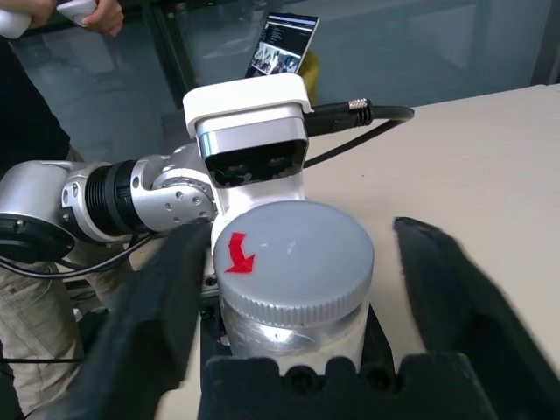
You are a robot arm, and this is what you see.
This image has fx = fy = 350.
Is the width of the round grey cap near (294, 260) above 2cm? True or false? true
